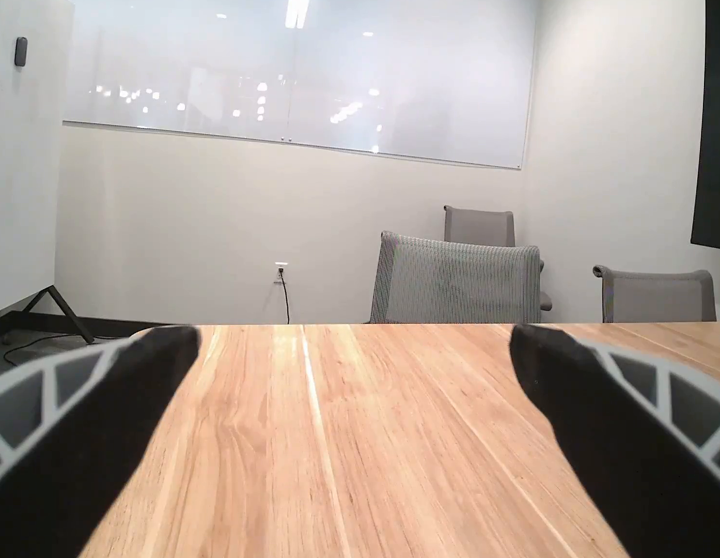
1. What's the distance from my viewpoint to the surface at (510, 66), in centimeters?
276.9 centimeters.
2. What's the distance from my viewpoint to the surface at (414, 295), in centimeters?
132.4 centimeters.
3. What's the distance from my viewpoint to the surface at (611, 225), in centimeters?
216.0 centimeters.
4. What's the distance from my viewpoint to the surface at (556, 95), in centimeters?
256.2 centimeters.
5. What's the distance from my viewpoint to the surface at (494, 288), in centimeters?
131.0 centimeters.
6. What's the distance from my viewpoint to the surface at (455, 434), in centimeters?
61.2 centimeters.
